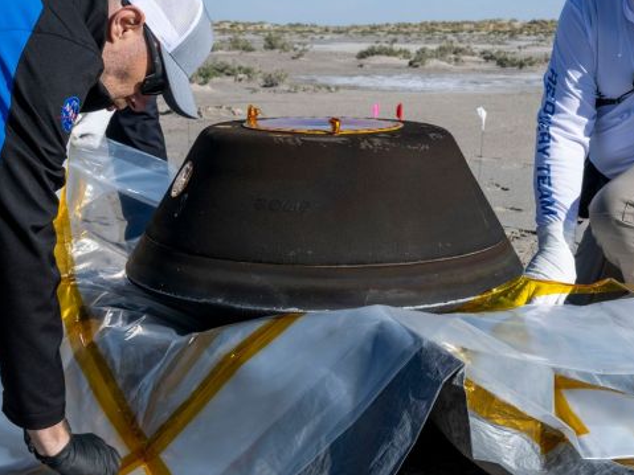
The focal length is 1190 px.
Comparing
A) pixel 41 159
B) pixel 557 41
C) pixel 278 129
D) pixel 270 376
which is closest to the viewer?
pixel 41 159

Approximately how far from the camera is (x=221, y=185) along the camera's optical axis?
131 inches

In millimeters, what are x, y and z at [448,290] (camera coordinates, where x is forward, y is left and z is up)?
(3264, -358, -145)

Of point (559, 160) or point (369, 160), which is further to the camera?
point (559, 160)

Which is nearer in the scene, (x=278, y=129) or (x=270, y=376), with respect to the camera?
(x=270, y=376)

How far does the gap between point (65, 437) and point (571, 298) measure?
76.7 inches

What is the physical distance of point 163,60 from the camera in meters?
2.65

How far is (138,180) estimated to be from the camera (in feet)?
14.5

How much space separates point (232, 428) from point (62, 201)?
4.89ft

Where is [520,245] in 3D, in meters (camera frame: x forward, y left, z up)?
(6.10, -1.04, -0.04)

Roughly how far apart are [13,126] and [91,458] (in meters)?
0.90

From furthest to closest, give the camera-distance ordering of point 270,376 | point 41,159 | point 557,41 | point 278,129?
point 557,41 → point 278,129 → point 270,376 → point 41,159

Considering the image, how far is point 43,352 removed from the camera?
2545mm

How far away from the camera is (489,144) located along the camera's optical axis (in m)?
10.8

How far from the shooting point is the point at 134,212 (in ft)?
14.2

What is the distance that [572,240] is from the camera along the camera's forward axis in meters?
4.12

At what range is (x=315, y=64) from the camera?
976 inches

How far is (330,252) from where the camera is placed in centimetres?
317

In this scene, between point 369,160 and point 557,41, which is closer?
point 369,160

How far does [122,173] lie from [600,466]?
2.07 m

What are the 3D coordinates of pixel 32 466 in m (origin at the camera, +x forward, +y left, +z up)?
(3.20, 0.76, -0.61)

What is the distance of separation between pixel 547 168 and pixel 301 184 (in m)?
1.11

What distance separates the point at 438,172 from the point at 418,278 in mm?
334
